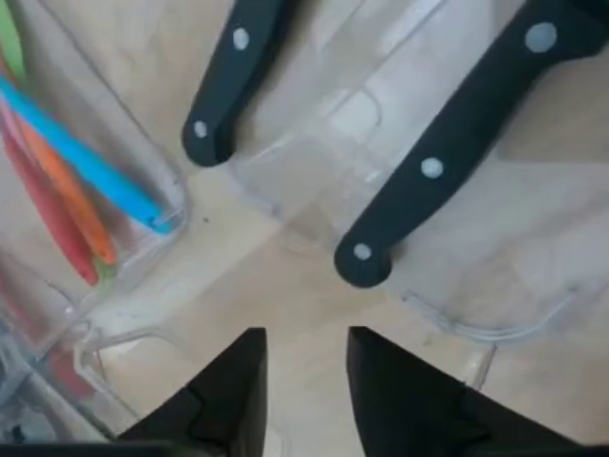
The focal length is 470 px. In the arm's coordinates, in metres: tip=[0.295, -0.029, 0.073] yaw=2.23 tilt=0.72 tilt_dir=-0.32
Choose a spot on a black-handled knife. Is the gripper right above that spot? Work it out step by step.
Black-handled knife: at (248, 47)
Where the gripper would land: (407, 217)
Gap right in the image ~ -0.064 m
Gap up in the image ~ 0.037 m
Image right, in the arm's axes = (cos(yaw), sin(yaw)) = (cos(2.23), sin(2.23)) = (-0.612, 0.790)
Image up, in the arm's axes = (-sin(yaw), cos(yaw)) = (-0.790, -0.612)
Move = gap right * image right + gap up * image up = -0.064 * (-0.612, 0.790) + 0.037 * (-0.790, -0.612) = (0.010, -0.073) m
New position = tip + move = (0.295, -0.029) + (0.010, -0.073) = (0.305, -0.102) m
Distance to move = sqrt(0.010**2 + (-0.073)**2) = 0.074 m
Lined up (within 0.02 m)? 0.074 >= 0.02, so no
